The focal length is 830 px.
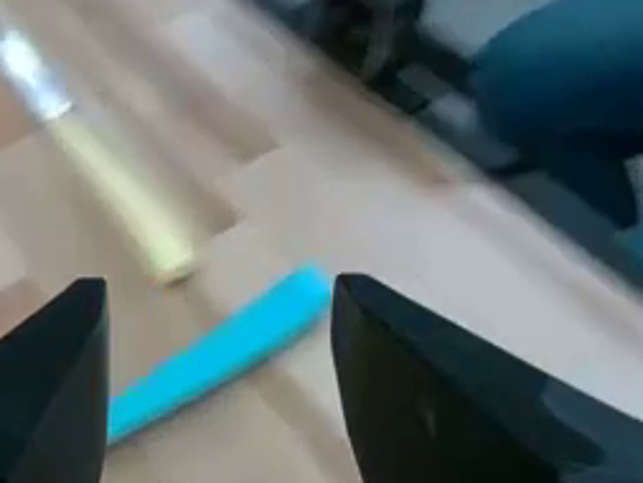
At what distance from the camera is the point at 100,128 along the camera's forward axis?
14.97 inches

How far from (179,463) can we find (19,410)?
224 millimetres

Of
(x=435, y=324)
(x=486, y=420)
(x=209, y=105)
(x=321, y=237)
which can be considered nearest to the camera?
(x=486, y=420)

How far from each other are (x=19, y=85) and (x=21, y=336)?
0.347 metres

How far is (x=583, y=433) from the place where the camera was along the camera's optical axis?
72mm

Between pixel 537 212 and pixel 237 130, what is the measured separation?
0.444 ft

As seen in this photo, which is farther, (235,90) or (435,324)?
(235,90)

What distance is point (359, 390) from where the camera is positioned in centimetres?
9.9

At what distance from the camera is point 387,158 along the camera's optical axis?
0.385 meters

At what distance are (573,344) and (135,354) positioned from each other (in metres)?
0.162

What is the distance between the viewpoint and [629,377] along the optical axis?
32.7 centimetres

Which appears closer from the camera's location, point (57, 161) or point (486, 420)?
point (486, 420)

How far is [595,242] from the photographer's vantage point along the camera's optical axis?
0.367 metres

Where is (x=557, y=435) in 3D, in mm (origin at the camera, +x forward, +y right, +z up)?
(71, 18, -15)

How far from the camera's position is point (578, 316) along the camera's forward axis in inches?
13.44

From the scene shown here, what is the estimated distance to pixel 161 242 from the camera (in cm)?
32.7

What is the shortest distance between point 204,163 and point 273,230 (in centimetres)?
4.9

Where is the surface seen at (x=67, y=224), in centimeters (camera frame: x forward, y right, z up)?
(34.0, -10.9, 0.7)

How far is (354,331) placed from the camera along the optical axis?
0.100 meters

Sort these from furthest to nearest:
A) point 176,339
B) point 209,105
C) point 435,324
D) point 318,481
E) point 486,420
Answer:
point 209,105 > point 176,339 > point 318,481 > point 435,324 > point 486,420

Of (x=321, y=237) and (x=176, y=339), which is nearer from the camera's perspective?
(x=176, y=339)

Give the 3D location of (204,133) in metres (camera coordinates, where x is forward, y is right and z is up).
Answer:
(0.384, -0.056, 0.051)

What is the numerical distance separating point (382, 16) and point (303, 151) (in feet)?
0.230
